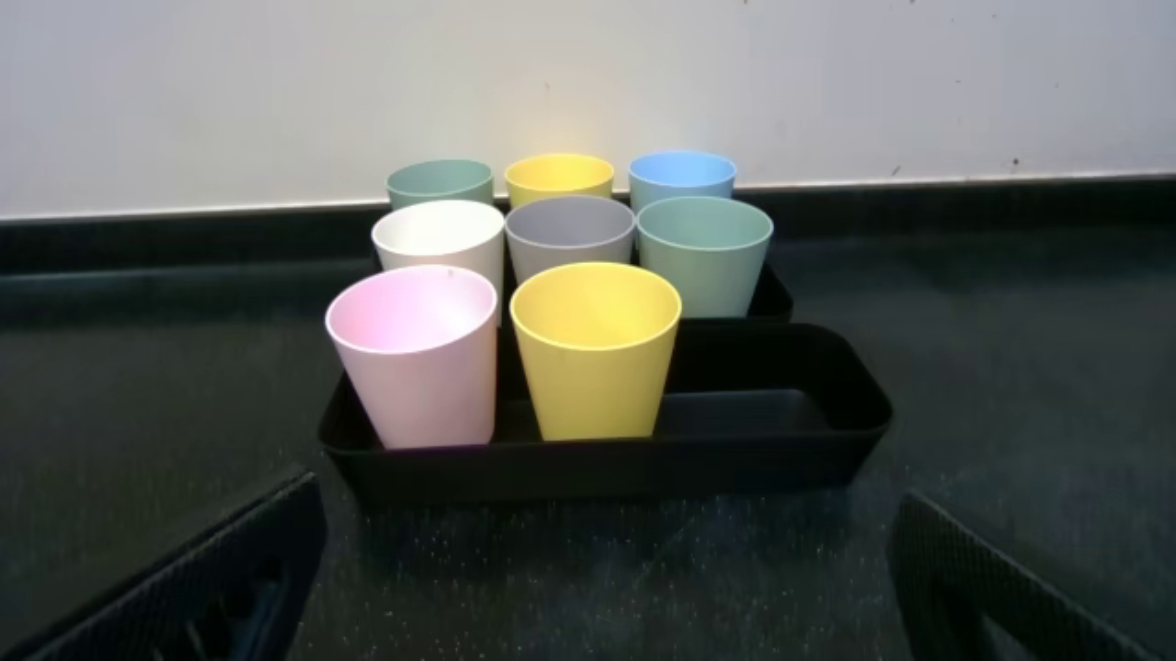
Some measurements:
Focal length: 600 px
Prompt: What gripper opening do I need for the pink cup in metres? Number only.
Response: 0.07

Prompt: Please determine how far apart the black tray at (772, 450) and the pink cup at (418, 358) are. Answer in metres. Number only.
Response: 0.16

